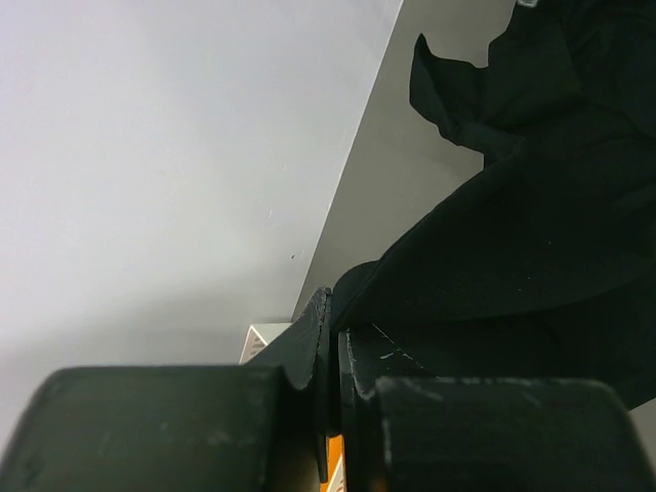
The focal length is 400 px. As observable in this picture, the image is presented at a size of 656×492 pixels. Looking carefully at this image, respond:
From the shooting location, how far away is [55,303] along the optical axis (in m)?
0.454

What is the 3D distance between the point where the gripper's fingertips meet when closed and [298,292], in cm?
51.8

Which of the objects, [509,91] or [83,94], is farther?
[83,94]

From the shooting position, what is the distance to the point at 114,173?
0.437m

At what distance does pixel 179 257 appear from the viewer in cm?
52.0

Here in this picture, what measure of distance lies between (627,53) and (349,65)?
329 millimetres

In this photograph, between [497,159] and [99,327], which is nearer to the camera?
[497,159]

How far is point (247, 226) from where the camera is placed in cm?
55.7

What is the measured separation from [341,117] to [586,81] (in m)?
0.321

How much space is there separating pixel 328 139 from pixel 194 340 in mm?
350

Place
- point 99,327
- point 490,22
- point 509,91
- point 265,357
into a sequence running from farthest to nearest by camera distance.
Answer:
point 99,327 → point 490,22 → point 509,91 → point 265,357

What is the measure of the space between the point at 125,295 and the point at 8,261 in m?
0.124

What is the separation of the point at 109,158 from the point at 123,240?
98mm

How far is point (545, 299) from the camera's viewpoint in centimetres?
28.5

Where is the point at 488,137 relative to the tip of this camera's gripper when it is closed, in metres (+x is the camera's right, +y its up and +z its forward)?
(0.132, 0.112, 0.192)

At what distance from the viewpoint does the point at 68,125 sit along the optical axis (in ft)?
1.302

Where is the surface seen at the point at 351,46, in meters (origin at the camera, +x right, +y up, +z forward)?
(0.024, 0.271, 0.539)

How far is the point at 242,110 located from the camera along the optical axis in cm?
49.1

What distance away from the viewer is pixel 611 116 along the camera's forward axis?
316mm

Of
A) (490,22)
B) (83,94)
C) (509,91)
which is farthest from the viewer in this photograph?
(490,22)

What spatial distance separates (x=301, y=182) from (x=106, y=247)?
26.6 cm

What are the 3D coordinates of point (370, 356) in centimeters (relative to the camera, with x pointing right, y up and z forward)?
(0.8, -2.3, 8.4)

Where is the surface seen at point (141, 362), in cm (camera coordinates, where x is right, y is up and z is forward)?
(-26.2, -15.8, 54.4)

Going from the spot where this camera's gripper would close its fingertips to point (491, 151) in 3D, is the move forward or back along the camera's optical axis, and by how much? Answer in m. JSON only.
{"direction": "forward", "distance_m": 0.188}

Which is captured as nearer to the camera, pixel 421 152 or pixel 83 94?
pixel 83 94

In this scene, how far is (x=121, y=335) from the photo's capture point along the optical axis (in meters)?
0.513

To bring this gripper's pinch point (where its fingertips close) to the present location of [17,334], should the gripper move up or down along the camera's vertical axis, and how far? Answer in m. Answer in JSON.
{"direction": "down", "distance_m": 0.080}
